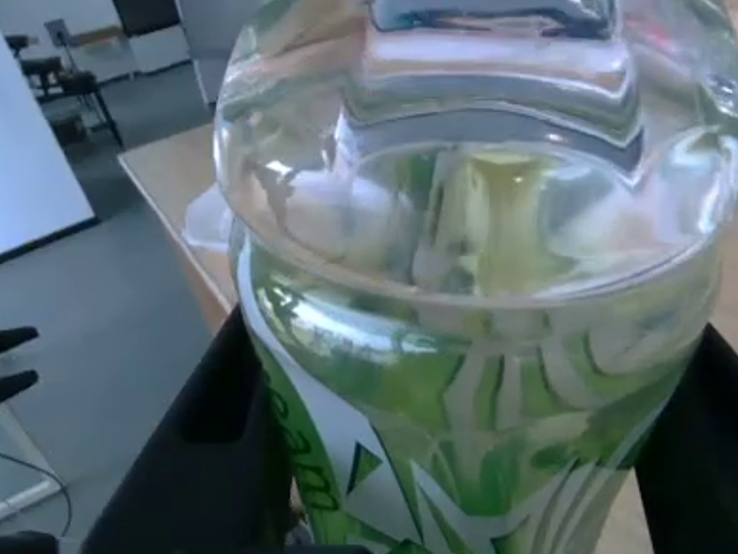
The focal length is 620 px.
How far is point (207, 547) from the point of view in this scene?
6.8 centimetres

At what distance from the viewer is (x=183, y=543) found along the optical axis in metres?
0.069

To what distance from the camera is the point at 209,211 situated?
0.658 meters

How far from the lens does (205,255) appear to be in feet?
2.031
